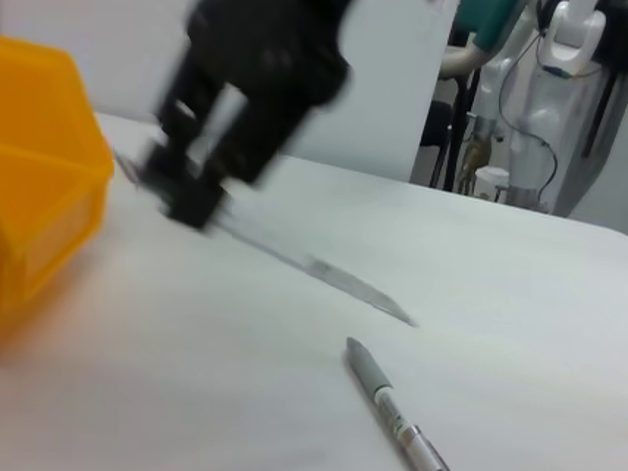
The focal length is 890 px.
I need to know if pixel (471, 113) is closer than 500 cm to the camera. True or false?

true

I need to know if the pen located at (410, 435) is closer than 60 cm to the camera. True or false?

true

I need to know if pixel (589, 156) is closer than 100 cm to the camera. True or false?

false

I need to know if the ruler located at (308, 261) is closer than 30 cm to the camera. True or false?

false

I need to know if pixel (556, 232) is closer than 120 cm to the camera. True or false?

true

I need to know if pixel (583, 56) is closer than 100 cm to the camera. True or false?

false

